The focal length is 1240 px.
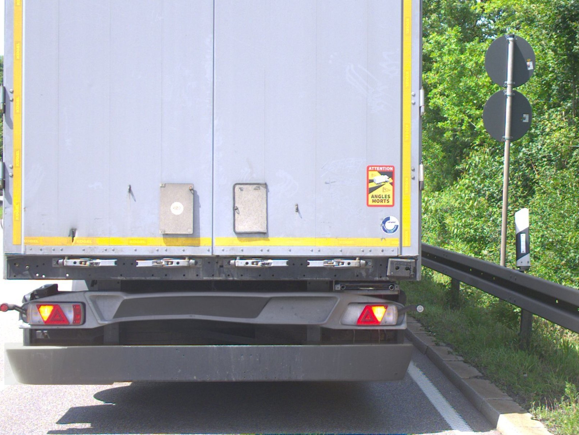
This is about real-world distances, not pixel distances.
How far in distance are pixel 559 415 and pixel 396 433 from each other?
3.68 feet

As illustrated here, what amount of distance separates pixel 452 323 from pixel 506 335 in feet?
5.14

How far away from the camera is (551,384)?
9.23 metres

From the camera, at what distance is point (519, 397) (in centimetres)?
881

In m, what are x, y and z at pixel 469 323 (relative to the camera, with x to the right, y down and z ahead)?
(1.92, 1.12, 13.22)

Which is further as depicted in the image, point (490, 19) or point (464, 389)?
point (490, 19)

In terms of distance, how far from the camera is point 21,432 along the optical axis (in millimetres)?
7797

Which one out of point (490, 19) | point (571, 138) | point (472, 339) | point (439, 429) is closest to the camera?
point (439, 429)

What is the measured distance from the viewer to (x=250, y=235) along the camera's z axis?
304 inches

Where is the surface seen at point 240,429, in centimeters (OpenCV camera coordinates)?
(-32, 136, 800)

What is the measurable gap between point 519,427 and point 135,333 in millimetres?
2624

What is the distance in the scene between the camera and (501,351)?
1079cm

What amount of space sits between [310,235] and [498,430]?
1710mm

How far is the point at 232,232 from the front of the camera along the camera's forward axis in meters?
7.78

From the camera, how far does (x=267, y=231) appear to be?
7.76 metres

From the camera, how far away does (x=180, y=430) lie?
7.93m

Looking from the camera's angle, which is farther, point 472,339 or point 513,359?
point 472,339

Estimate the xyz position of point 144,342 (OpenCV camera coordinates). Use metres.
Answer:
(-0.99, 0.84, 8.46)

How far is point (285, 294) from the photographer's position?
36.1ft

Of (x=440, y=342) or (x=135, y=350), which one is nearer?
(x=135, y=350)

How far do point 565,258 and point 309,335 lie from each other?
771cm

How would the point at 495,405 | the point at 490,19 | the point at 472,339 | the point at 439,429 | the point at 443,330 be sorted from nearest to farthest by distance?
1. the point at 439,429
2. the point at 495,405
3. the point at 472,339
4. the point at 443,330
5. the point at 490,19

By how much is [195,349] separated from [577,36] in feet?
32.1
